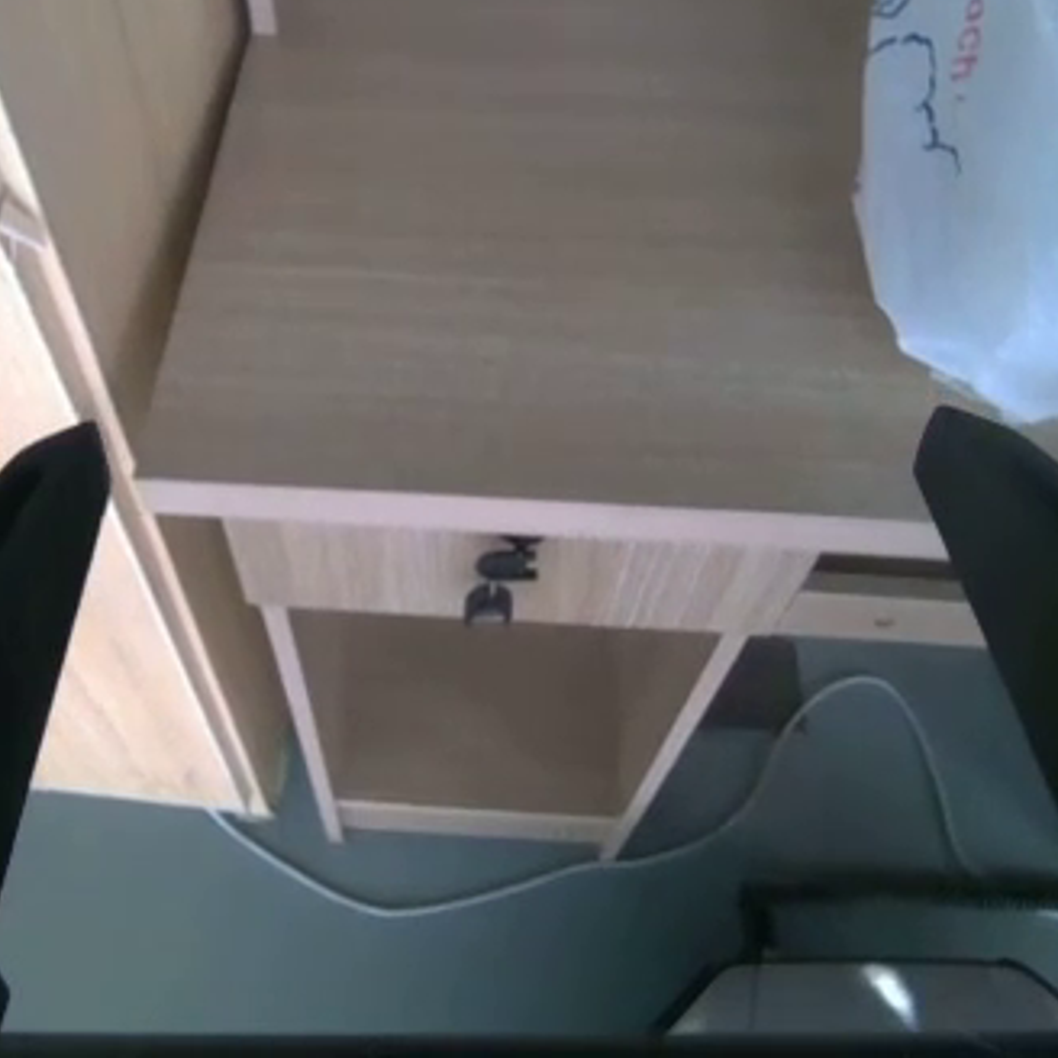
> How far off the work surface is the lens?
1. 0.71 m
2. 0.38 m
2. 0.38 m
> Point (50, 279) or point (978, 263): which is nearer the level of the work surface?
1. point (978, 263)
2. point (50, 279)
2. point (50, 279)
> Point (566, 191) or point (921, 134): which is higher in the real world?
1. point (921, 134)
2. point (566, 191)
1. point (921, 134)
